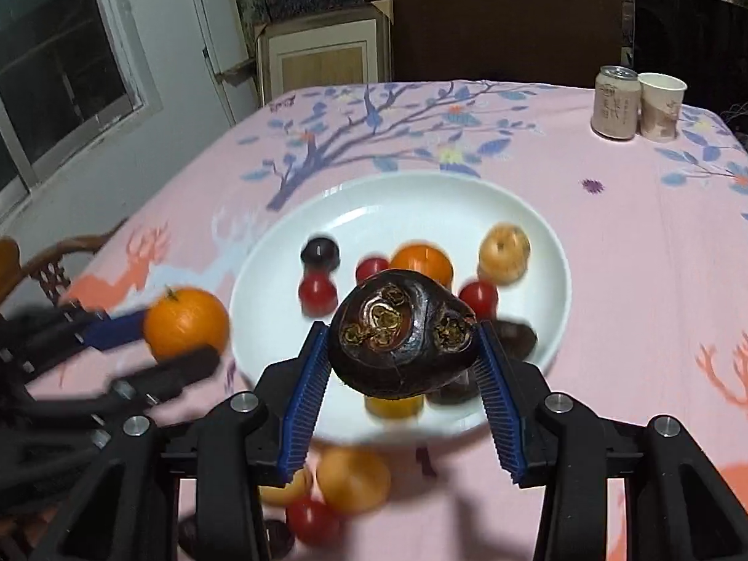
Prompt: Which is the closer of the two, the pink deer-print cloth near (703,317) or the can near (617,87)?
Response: pink deer-print cloth

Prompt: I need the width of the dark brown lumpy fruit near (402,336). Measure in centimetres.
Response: 4.2

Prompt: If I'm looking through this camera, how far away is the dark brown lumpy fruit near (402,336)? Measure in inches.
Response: 4.2

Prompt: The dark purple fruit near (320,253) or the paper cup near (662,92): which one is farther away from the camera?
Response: paper cup

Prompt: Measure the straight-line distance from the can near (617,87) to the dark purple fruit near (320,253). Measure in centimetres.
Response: 40.6

